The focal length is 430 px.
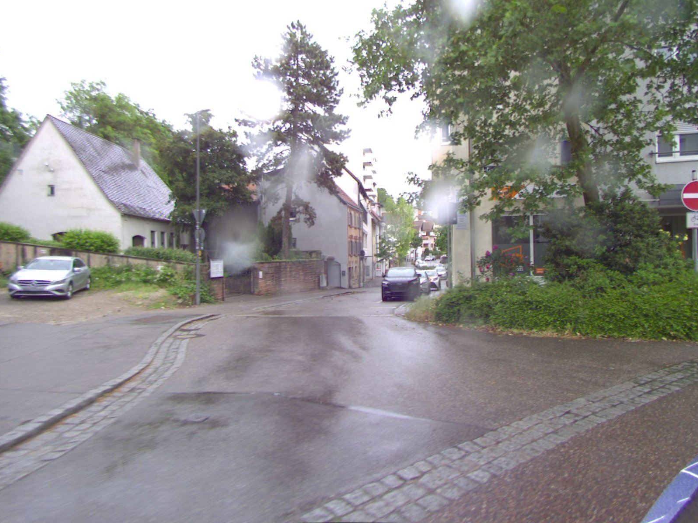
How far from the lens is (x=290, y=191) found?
2991cm

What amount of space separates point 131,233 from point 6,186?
8.27 metres

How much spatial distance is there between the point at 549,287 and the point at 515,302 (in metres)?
0.96

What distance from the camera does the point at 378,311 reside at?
1405 centimetres

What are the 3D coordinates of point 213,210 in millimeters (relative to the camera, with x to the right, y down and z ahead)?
(-10182, -3683, 32629)

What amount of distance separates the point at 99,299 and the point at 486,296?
13373 mm

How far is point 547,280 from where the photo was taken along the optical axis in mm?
10249

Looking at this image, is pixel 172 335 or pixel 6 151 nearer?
pixel 172 335

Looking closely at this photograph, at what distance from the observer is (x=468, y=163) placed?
11172mm

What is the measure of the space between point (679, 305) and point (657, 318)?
0.41m

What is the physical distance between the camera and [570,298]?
901 centimetres

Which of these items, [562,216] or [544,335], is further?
[562,216]

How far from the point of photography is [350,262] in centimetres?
3734

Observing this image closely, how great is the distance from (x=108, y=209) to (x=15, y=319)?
18483mm

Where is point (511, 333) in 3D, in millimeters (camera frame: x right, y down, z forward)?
(3355, 1428, 8952)

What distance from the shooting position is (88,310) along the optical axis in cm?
1391

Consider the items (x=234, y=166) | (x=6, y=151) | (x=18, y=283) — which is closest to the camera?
(x=18, y=283)

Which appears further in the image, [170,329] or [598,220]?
[170,329]

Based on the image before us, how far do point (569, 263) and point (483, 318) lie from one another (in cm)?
237

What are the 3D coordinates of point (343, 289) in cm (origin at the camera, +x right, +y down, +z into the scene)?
(-42, 207, 3380)

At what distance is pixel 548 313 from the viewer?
909 cm

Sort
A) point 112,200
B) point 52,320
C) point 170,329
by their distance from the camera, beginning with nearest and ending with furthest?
1. point 170,329
2. point 52,320
3. point 112,200

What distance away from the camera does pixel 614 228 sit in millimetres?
9766
